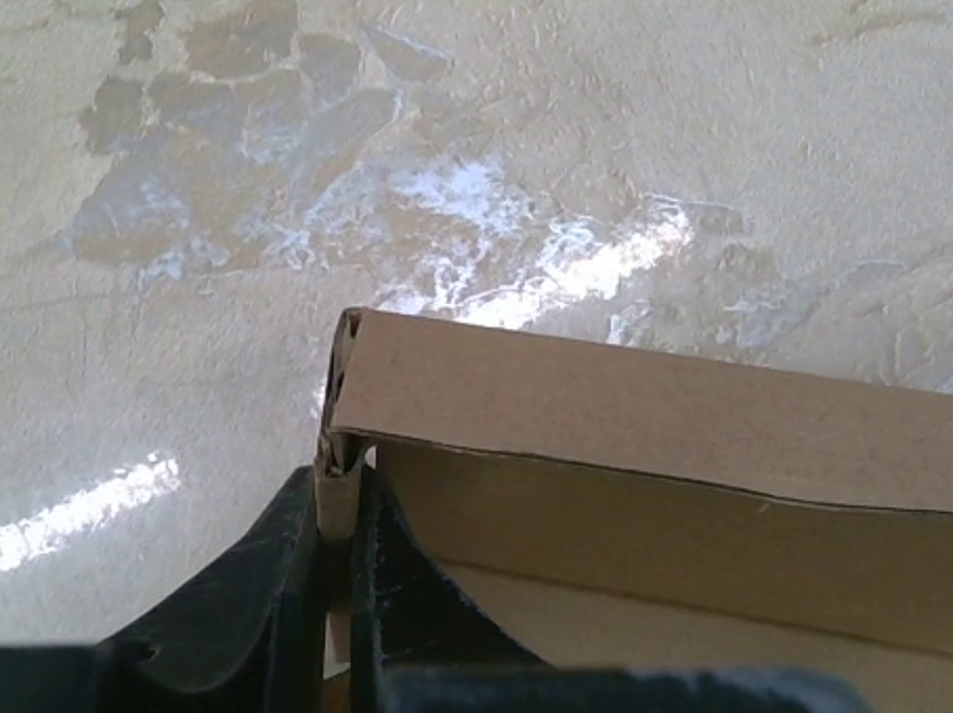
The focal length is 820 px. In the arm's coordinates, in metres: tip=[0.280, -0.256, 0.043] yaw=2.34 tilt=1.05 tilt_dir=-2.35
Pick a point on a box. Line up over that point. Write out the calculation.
Box: at (597, 458)
Spot straight below the gripper: (344, 494)
Gap right in the image ≈ 0.033 m
Gap up in the image ≈ 0.001 m
Image right, in the arm's axes = (cos(yaw), sin(yaw)) = (cos(2.34), sin(2.34)) = (-0.696, 0.718)
Image up, in the arm's axes = (-sin(yaw), cos(yaw)) = (-0.718, -0.696)
Move = gap right * image right + gap up * image up = 0.033 * (-0.696, 0.718) + 0.001 * (-0.718, -0.696) = (-0.024, 0.023) m
New position = tip + move = (0.280, -0.256) + (-0.024, 0.023) = (0.256, -0.233) m
Distance to move = sqrt((-0.024)^2 + 0.023^2) = 0.033 m
Already lined up (within 0.02 m)? 0.033 >= 0.02, so no
